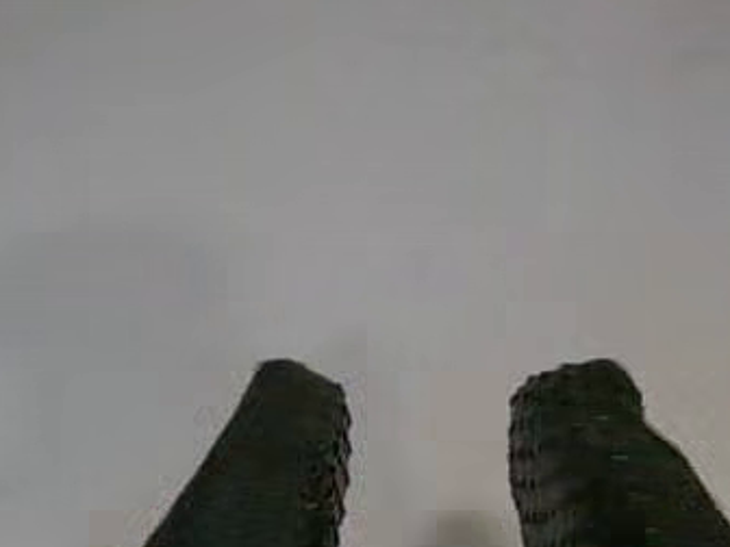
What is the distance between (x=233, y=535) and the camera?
65 millimetres

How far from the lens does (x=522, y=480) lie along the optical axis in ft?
0.299

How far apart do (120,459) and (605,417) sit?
4.14 inches

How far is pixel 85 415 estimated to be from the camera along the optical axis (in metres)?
0.170

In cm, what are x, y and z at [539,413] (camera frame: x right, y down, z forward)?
(1.8, 1.4, 9.0)

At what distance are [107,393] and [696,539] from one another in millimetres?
133

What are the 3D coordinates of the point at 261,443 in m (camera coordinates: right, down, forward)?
(-0.009, 0.015, 0.076)

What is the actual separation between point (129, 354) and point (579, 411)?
4.79 inches

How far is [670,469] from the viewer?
0.240 ft

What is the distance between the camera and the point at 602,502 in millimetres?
71

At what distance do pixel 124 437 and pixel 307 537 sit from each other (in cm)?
10.5

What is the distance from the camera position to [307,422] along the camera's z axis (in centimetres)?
8.1

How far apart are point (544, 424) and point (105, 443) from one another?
10.2 cm

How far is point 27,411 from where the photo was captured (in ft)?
0.561

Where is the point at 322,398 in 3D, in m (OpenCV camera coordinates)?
(-0.004, 0.013, 0.088)

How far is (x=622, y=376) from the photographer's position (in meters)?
0.094

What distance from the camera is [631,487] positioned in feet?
0.232
